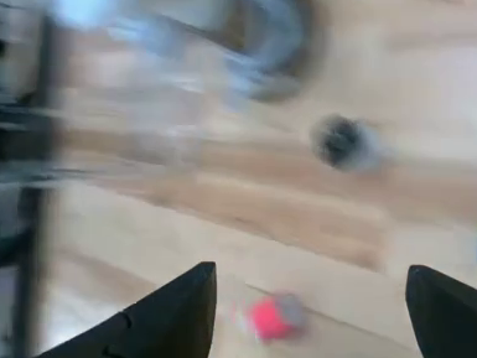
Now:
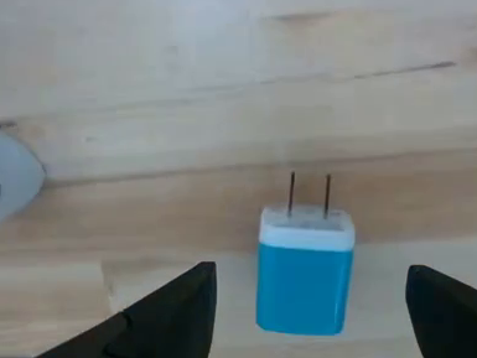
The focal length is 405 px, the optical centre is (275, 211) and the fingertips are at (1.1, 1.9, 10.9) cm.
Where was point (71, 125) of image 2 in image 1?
[407, 130]
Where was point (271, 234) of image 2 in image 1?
out of view
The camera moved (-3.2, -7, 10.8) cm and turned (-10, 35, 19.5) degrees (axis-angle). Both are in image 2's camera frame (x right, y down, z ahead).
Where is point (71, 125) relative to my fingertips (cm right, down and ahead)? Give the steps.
Same point in image 1: (407, 130)
Lens distortion: small
With the camera's turn undone = (407, 130) rotated by (10, -35, -19.5) degrees = (105, 52)
Shift in y = 52 - 125 = -73 px
Pixels from centre = 52 - 211 = -159 px
Depth = (focal length * move down - pixels from centre * move ahead) / shift = (405 * (-7) - (-159) * 10.8) / (-73) = (-2835 - (-1717.2)) / (-73) = -1117.8 / (-73) = 15.3 cm
Right of the camera = (x - centre x) * depth / focal length = (71 - 275) * 15.3 / 405 = -7.7 cm
Down from the camera = (y - centre y) * depth / focal length = (125 - 211) * 15.3 / 405 = -3.2 cm
From the fingertips = (right, down, depth) - fingertips = (-7.7, -3.2, 15.3) - (1.1, 1.9, 10.9) = (-8.8, -5.1, 4.4) cm
Is that point where the fingertips would close? no
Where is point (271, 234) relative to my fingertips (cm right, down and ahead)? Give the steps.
Same point in image 1: out of view, so can't triangulate
Depth by eye: about 12.7 cm
Right of the camera = (x - centre x) * depth / focal length = (271 - 275) * 12.7 / 405 = -0.1 cm
Down from the camera = (y - centre y) * depth / focal length = (234 - 211) * 12.7 / 405 = 0.7 cm
From the fingertips = (right, down, depth) - fingertips = (-0.1, 0.7, 12.7) - (1.1, 1.9, 10.9) = (-1.2, -1.2, 1.8) cm
Is that point where the fingertips would close? no
